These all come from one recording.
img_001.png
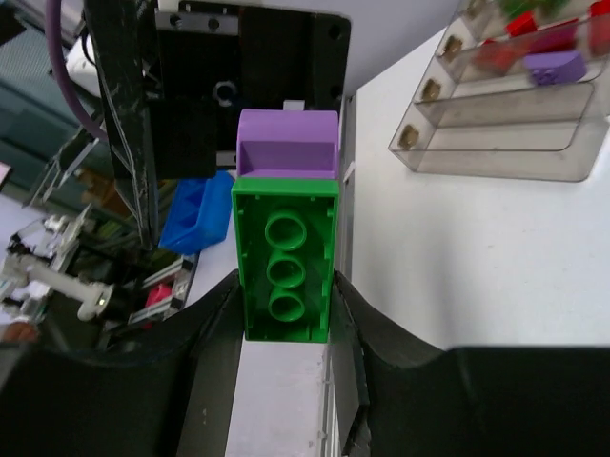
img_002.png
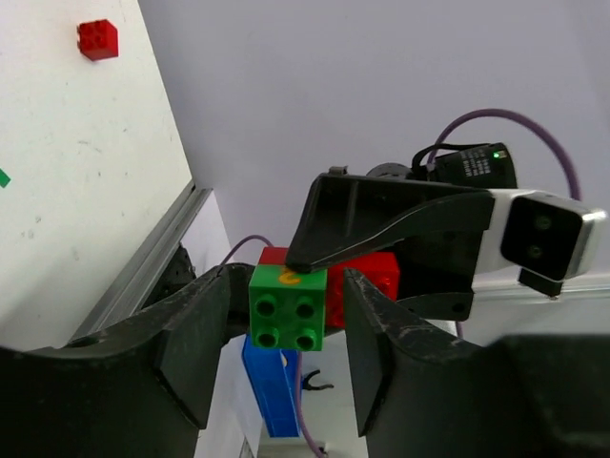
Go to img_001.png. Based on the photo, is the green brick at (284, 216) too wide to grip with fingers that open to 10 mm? yep
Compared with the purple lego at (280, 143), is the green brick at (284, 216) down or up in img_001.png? down
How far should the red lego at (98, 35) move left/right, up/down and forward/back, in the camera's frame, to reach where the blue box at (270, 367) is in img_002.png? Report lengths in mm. right by 142 mm, then down by 512 mm, then forward by 475 mm
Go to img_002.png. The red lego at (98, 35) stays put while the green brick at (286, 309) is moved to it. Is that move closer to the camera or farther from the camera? farther
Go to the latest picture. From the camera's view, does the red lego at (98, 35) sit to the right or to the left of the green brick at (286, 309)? left
